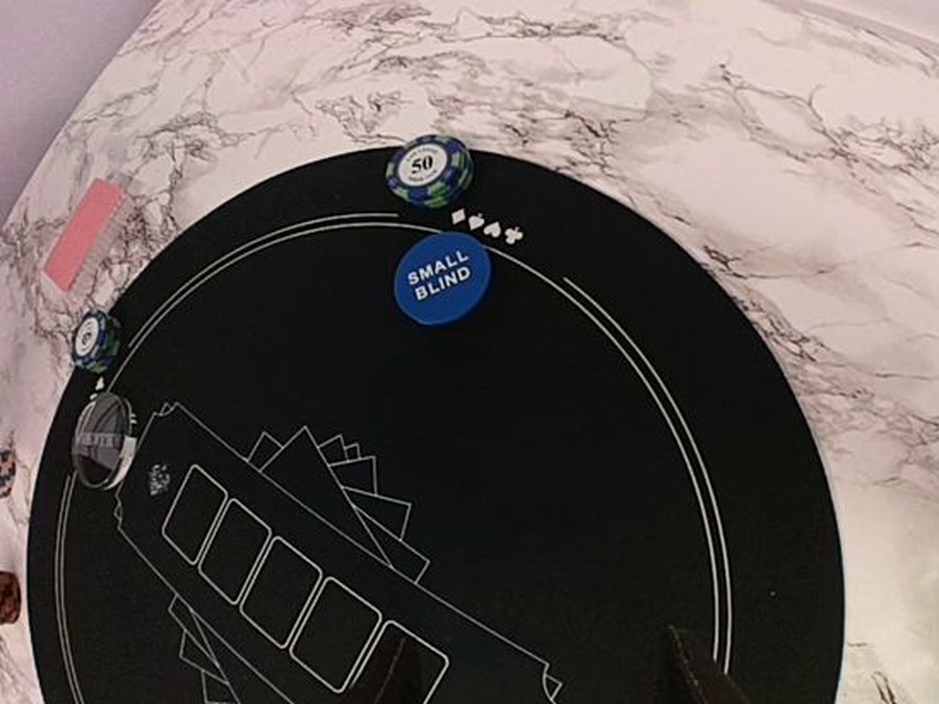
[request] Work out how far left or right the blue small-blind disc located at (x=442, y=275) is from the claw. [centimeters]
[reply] 4.3 to the left
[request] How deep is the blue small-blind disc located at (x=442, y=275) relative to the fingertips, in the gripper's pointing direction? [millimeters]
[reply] 205
